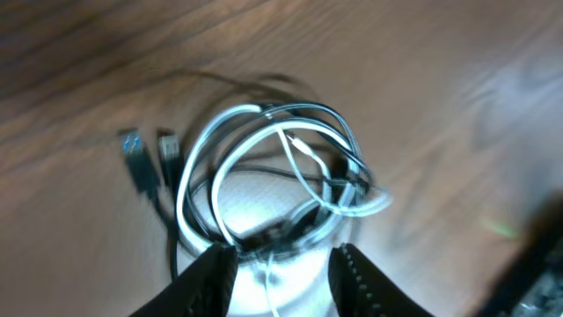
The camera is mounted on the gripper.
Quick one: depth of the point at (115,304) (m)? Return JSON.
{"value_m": 0.194}
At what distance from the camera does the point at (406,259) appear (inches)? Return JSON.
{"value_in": 11.2}
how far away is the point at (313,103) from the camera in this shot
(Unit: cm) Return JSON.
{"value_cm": 21.8}
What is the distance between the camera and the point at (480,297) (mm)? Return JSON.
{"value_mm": 335}
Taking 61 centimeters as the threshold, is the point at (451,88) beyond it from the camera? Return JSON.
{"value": false}
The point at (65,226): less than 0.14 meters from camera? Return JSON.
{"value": false}
